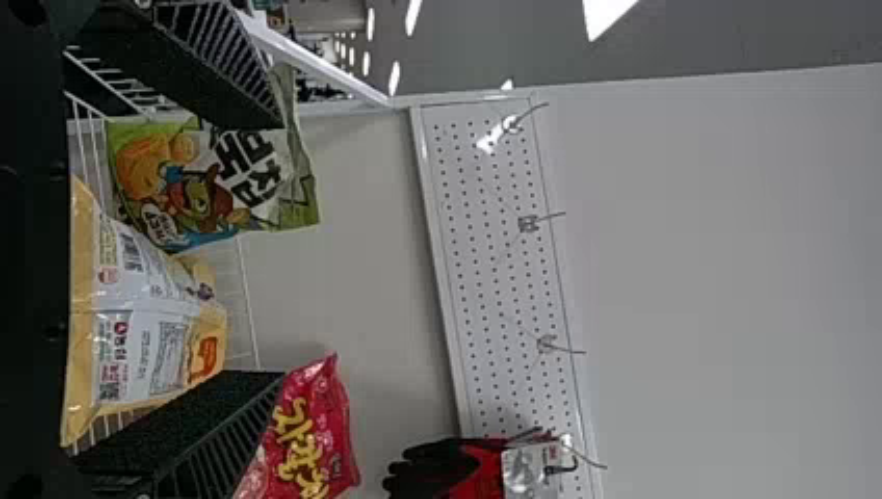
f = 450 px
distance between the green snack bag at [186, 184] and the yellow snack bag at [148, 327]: 15.2 cm
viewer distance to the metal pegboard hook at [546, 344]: 66.0 cm
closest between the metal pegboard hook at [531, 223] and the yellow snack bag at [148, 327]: the yellow snack bag
